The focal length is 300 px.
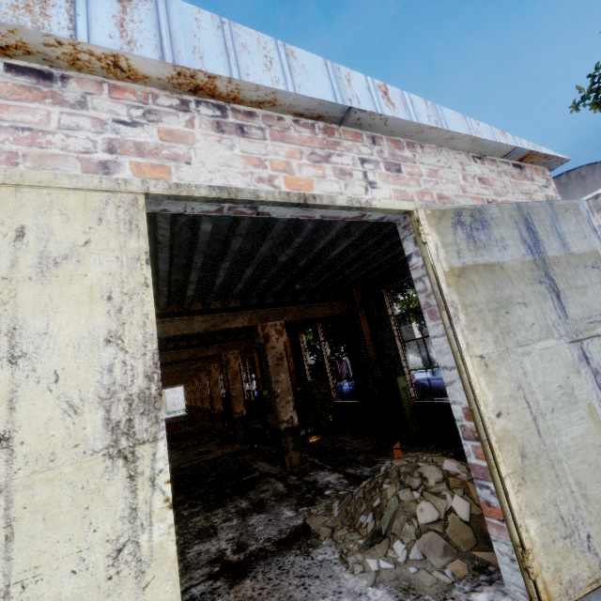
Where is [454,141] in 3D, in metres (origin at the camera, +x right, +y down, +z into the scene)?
(2.07, -2.13, 4.02)

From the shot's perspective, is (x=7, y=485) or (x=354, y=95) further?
(x=354, y=95)

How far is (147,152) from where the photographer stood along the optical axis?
235 cm

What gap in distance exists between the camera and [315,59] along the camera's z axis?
3.12 m

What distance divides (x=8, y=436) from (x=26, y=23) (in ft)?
8.55

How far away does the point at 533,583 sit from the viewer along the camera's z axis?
2.60 metres

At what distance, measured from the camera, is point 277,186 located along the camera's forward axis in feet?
9.04

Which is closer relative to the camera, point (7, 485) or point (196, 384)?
point (7, 485)

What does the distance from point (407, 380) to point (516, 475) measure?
5520 mm

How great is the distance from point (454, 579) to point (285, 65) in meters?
5.45

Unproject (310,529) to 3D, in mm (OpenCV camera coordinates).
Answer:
(154, 3576, 4699)

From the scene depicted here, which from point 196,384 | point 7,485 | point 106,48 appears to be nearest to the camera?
point 7,485

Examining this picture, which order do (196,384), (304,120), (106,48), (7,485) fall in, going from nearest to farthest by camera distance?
(7,485) → (106,48) → (304,120) → (196,384)

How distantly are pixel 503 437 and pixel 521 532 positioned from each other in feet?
2.54

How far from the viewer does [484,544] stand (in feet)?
11.6

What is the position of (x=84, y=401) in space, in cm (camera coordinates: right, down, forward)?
(-125, 58, 173)

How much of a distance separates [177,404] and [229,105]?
66630mm

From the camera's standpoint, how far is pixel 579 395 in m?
3.19

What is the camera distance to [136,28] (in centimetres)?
234

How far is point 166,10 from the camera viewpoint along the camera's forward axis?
2.52 metres

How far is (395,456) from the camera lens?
6363 millimetres

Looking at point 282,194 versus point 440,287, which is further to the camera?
point 440,287

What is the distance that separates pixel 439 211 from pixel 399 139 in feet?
3.56
